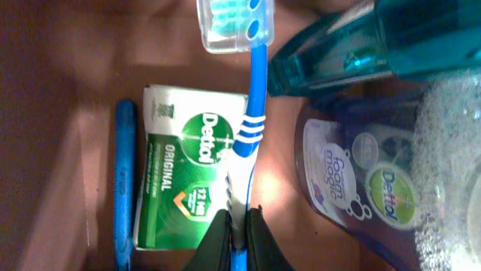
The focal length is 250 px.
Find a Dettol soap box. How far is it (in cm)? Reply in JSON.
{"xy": [192, 117], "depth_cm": 12.5}
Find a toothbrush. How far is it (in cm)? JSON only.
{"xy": [124, 112], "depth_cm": 13.5}
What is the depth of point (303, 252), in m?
0.176
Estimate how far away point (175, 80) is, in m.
0.150
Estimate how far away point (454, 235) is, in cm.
6.9
